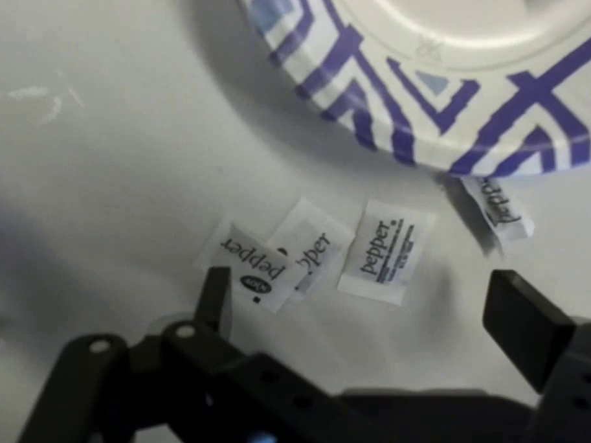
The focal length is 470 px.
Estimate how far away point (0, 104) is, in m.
0.159
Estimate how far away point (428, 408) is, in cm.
9.1
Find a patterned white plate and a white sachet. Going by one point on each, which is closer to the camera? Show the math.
Patterned white plate: pixel (501, 88), depth: about 13.9 cm
White sachet: pixel (395, 227), depth: about 17.4 cm
Compare the depths: 13.9 < 17.4
Closer to the camera: patterned white plate
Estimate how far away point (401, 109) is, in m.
0.125
